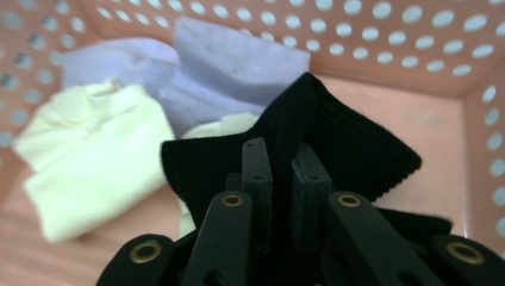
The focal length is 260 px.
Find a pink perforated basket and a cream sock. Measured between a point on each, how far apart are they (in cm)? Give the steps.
Pink perforated basket: at (404, 101), depth ≈ 17.0 cm
Cream sock: at (94, 155), depth ≈ 13.6 cm
Gap across the image ≈ 18.7 cm
Depth gap = 17.0 - 13.6 = 3.4 cm
Total distance = √(gap across the image² + depth gap²) = √(18.7² + 3.4²) = 19.0 cm
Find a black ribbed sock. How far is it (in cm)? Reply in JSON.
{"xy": [350, 137], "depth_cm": 12.1}
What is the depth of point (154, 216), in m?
0.15
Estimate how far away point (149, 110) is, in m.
0.14
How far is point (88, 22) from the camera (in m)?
0.19
